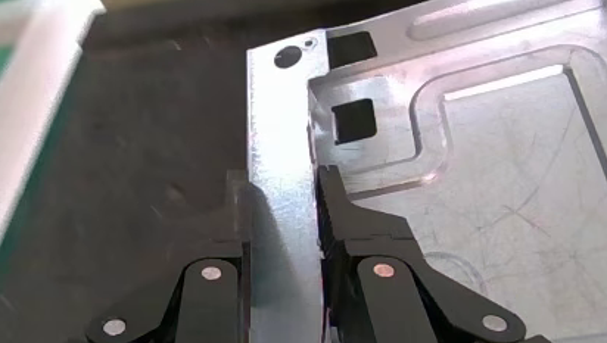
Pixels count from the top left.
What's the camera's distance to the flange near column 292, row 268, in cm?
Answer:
15.1 centimetres.
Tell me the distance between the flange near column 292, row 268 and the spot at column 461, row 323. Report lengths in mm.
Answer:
51 millimetres.
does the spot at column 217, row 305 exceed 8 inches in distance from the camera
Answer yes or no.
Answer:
No.
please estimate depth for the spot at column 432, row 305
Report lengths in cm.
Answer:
11.6 centimetres.
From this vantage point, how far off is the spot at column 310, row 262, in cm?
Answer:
15.2 centimetres.
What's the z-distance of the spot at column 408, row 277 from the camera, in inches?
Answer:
4.7 inches.
